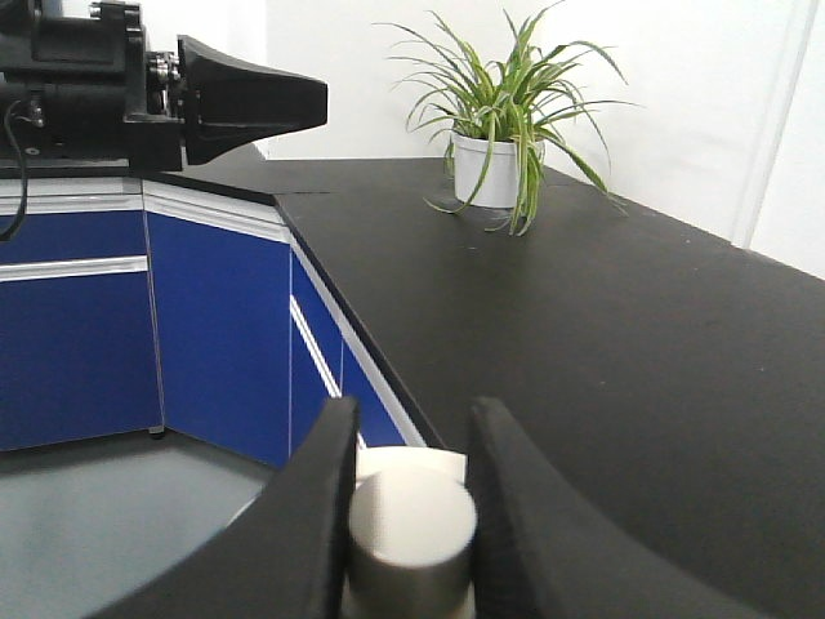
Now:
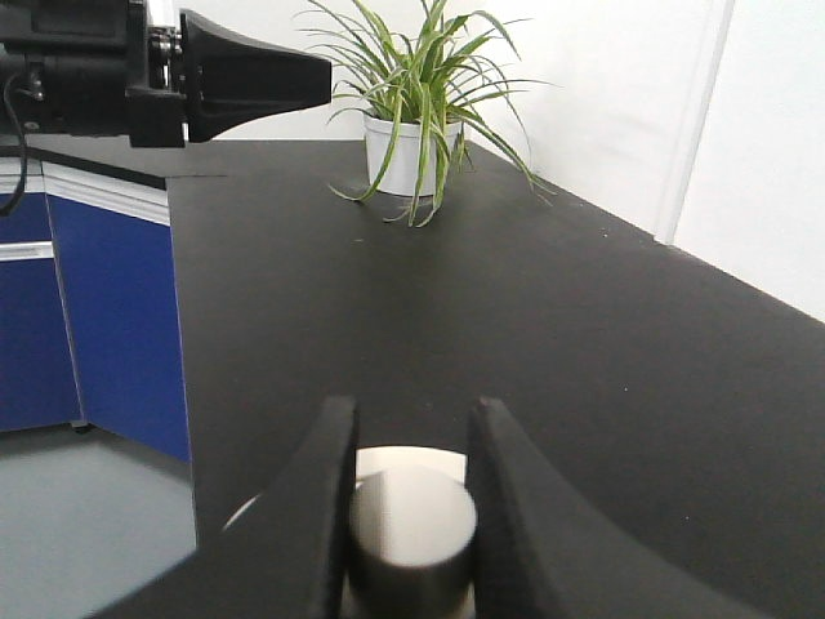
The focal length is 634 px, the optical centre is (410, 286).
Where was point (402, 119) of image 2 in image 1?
[496, 138]
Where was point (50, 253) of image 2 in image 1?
[145, 266]
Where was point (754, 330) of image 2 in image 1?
out of view
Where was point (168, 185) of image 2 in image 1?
[278, 201]
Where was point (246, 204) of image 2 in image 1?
[358, 217]
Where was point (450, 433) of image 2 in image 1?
[634, 409]
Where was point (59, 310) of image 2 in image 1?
[149, 320]
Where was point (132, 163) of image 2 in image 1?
[233, 180]
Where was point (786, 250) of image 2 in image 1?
out of view
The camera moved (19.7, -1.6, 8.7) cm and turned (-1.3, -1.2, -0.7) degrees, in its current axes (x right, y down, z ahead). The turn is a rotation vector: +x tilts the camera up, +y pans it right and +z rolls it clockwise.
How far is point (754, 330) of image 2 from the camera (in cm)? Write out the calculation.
In image 1: out of view, so can't triangulate
Depth ≈ 76.6 cm
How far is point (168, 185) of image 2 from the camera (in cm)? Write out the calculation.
In image 1: (278, 201)
Lens distortion: small
Corrected for the turn = (278, 201) rotated by (1.3, 1.2, 0.7) degrees = (293, 185)
Parallax in x = 293 - 168 = 125 px
Pixels from centre = 293 - 410 = -117 px
Depth = (focal length × move right - pixels from centre × move ahead) / parallax = (634 × 19.7 - (-117) × 8.7) / 125 = (12489.8 - (-1017.9)) / 125 = 13507.7 / 125 = 108.1 cm
